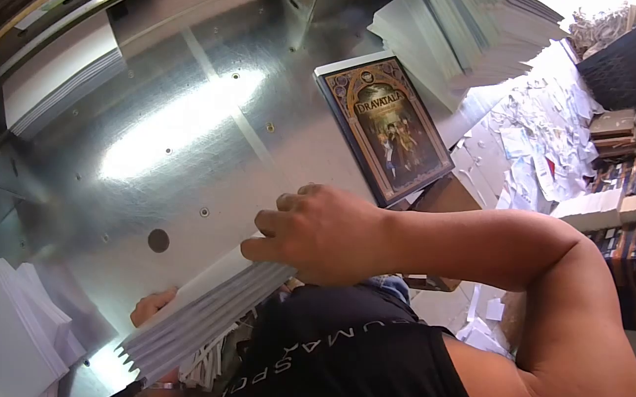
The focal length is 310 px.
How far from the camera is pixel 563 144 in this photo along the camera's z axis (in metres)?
1.700

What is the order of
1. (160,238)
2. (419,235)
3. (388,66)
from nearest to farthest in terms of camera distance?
1. (419,235)
2. (160,238)
3. (388,66)

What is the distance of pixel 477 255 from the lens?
24.9 centimetres

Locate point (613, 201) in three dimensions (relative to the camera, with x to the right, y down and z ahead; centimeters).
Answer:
(157.5, 7.2, 105.0)

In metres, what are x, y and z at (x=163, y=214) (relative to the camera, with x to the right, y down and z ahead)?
(-0.272, 0.033, 0.491)

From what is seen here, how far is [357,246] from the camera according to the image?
10.37 inches

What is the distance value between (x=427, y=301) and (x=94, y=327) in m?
1.231

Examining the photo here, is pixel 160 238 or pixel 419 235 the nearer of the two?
pixel 419 235

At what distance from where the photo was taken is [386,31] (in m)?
0.610

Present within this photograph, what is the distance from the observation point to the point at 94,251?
443mm

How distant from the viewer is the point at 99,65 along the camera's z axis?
455 mm

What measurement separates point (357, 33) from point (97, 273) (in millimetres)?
766

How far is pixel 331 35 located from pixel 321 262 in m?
0.581

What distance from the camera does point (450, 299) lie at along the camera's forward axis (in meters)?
1.317

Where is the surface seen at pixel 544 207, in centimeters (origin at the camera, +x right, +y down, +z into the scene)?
(145.5, 9.5, 157.0)

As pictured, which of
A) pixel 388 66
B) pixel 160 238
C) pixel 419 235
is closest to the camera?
pixel 419 235

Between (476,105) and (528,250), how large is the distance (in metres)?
0.587

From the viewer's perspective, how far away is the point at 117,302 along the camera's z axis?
439 millimetres

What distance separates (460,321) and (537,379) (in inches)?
56.52

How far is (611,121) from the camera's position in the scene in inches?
60.25

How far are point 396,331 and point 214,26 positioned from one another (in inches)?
25.30

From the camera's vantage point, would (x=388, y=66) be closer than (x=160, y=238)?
No
